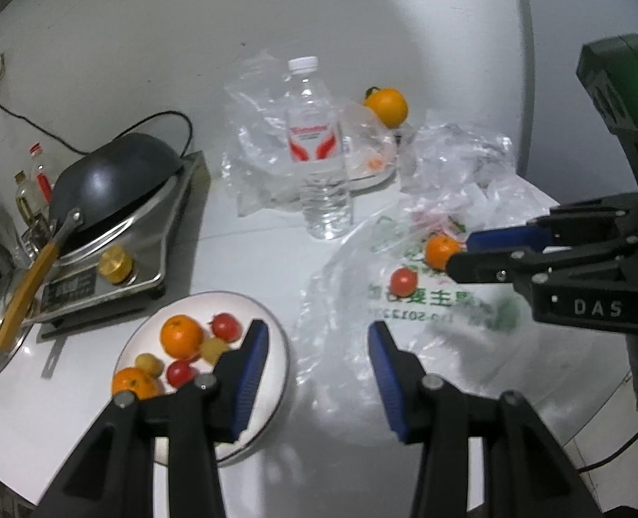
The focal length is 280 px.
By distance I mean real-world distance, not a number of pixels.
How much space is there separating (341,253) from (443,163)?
0.172 meters

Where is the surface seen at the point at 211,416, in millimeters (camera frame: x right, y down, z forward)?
(-30, 45, 67)

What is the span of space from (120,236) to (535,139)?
853 millimetres

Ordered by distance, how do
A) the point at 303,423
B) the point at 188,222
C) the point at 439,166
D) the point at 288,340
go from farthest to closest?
the point at 188,222
the point at 439,166
the point at 288,340
the point at 303,423

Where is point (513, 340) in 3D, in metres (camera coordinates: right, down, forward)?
(0.183, 0.076, 0.210)

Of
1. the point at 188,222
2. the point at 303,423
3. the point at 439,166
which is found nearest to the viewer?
the point at 303,423

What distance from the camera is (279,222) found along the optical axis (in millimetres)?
421

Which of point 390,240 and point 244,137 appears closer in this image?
point 390,240

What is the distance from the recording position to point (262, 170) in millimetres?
382

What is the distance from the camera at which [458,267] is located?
5.75 inches

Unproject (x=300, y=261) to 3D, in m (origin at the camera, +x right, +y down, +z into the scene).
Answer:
(-0.022, 0.004, 0.344)

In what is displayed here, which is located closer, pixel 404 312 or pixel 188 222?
pixel 404 312

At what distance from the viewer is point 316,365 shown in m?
0.222

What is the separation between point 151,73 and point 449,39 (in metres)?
0.738

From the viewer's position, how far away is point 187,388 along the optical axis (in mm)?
72

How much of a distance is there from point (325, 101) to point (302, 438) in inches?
12.69

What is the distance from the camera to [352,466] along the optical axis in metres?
0.160

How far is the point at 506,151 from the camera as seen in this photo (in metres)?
0.272

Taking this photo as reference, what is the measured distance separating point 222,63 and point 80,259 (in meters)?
0.485

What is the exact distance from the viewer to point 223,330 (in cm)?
24.2

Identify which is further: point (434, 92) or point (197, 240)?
point (434, 92)

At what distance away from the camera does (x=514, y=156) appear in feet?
0.915

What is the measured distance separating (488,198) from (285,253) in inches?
10.69
